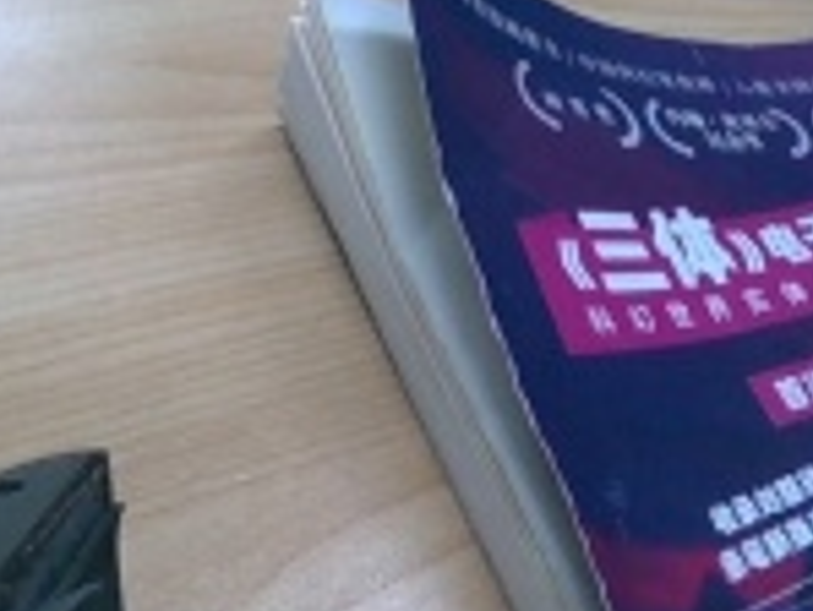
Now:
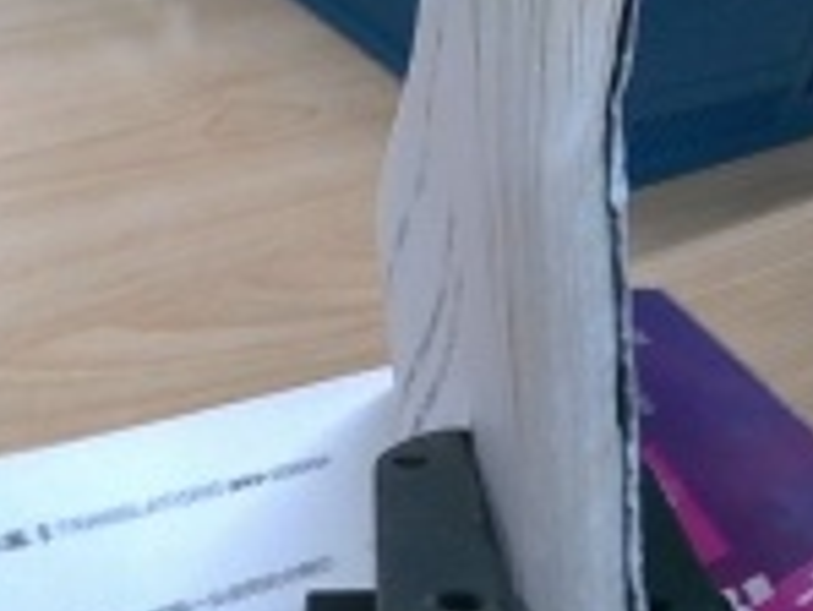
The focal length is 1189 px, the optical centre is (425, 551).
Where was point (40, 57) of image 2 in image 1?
out of view
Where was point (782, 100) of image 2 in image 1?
out of view
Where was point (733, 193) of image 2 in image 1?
out of view
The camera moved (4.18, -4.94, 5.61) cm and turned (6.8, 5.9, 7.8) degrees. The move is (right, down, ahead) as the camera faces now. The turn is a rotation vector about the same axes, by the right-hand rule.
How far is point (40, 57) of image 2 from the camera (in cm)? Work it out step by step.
In image 1: out of view, so can't triangulate
Depth by eye ≈ 27.5 cm
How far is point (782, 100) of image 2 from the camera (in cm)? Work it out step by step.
In image 1: out of view, so can't triangulate
Depth by eye ≈ 30.6 cm
